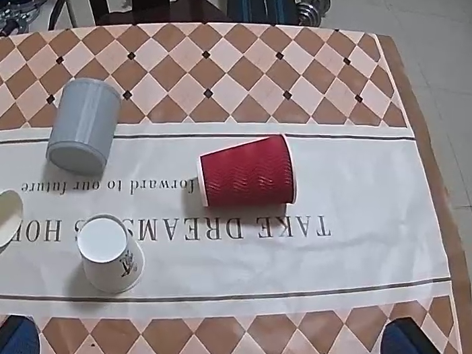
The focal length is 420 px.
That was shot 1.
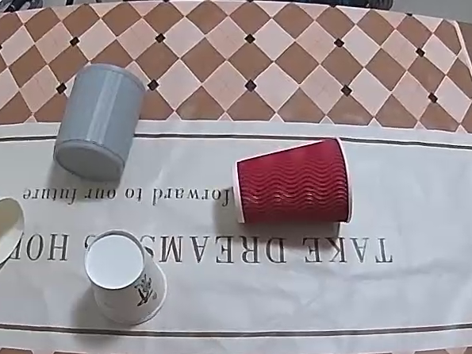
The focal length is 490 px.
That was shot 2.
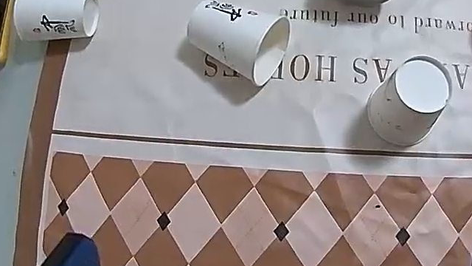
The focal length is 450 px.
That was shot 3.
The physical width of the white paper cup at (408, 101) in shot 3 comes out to 5.9 cm.
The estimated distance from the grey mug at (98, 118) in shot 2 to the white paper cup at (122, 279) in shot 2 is 17.4 cm.
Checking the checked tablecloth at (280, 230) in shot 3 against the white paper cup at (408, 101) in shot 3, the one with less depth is the white paper cup.
